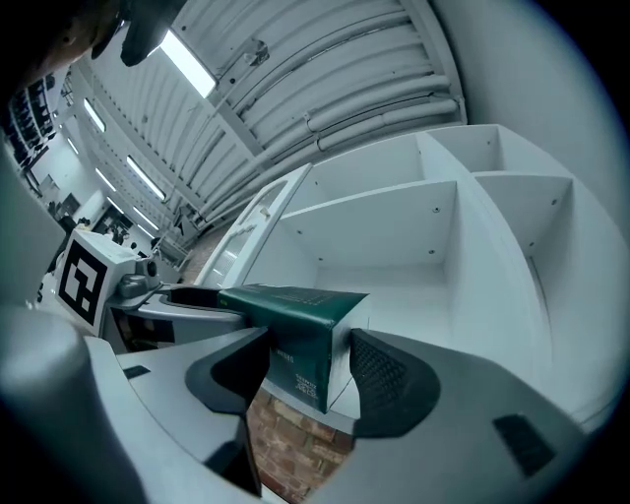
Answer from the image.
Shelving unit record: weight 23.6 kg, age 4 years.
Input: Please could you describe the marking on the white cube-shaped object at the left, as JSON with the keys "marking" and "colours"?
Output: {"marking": "square fiducial-style code", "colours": ["black", "white"]}
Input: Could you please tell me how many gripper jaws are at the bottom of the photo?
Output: Two jaws
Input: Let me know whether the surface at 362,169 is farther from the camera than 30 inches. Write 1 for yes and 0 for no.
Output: 0
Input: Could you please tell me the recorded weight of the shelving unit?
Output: The recorded weight of the shelving unit is 23.6 kg.
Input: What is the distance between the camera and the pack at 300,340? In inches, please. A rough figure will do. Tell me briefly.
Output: I'd say 3 inches.
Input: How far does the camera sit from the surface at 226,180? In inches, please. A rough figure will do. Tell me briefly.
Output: Its depth is about 73 inches.
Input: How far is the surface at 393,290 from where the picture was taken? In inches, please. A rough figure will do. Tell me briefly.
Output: Roughly 14 inches.
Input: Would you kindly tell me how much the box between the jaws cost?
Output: I'm sorry, but the photo doesn't show what the box cost, so I can't tell.
